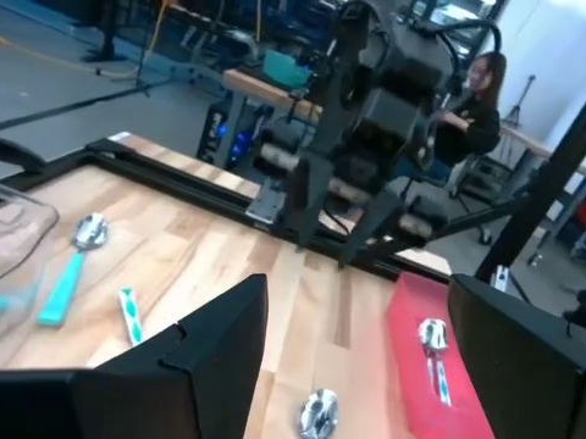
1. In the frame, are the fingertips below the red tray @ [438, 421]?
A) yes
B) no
B
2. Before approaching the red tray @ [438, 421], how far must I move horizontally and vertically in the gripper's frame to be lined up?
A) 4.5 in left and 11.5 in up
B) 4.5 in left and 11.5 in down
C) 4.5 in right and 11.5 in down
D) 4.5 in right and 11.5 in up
C
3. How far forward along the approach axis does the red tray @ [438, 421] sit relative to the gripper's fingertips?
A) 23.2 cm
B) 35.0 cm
A
